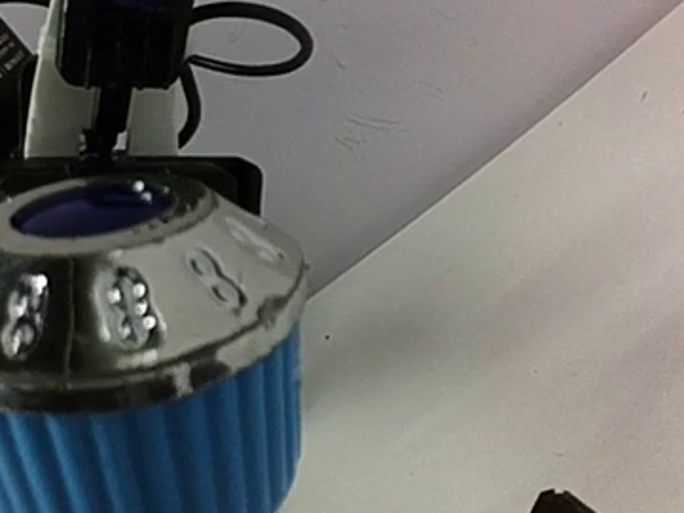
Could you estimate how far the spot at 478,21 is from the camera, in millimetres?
about 655 mm
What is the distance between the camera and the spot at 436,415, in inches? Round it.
about 19 in
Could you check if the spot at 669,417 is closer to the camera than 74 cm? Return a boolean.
true
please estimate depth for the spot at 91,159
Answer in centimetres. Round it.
about 18 cm
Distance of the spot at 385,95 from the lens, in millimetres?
about 665 mm
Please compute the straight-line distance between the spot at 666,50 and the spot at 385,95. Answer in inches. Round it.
about 13 in
